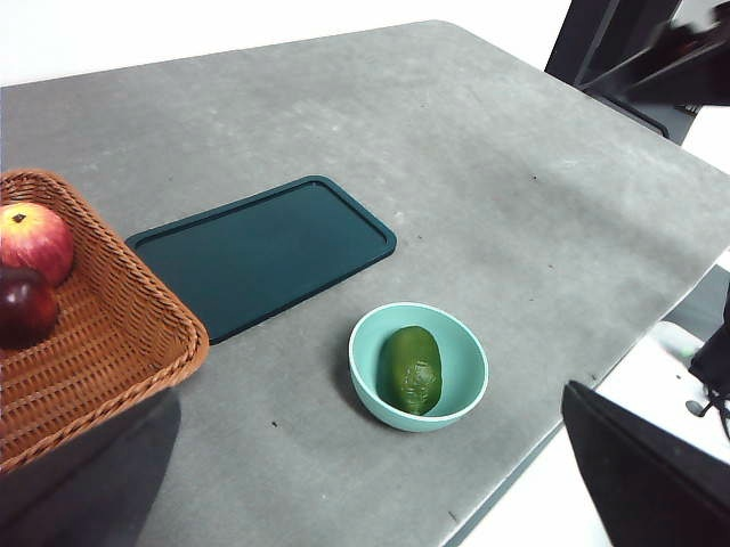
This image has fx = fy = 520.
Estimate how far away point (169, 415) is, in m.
0.116
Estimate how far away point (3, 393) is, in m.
0.400
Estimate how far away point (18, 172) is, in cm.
49.5
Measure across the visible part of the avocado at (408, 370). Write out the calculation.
True size ≈ 5.7 cm
Endpoints: (379, 370), (440, 370)
Apparent size = 440 − 379 = 61 px
